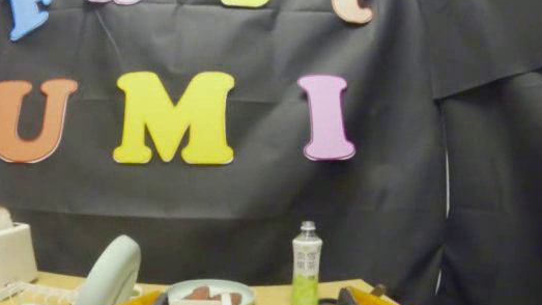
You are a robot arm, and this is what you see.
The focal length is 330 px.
What's the straight distance from the bottle near x=306, y=264 over to the spot at x=106, y=242?
=> 57.8 cm
What's the straight distance from the spot at x=177, y=163 over to the spot at x=432, y=212?
=> 81.9 cm
What's the straight distance from the spot at x=293, y=50 over to the spot at x=49, y=258?
=> 107.9 cm
What's the straight distance from the spot at x=167, y=188 over to the spot at x=456, y=190?
=> 89.4 cm
Is the spot at x=177, y=163 farther from the camera than the bottle near x=306, y=264, or is it the other way around?
=> The spot at x=177, y=163 is the more distant one.
Depth ordering question: the spot at x=49, y=258 in front of the spot at x=456, y=190 relative to the camera? True or false?
=> True.
Depth reading at the spot at x=293, y=50?
=> About 104.6 cm from the camera.
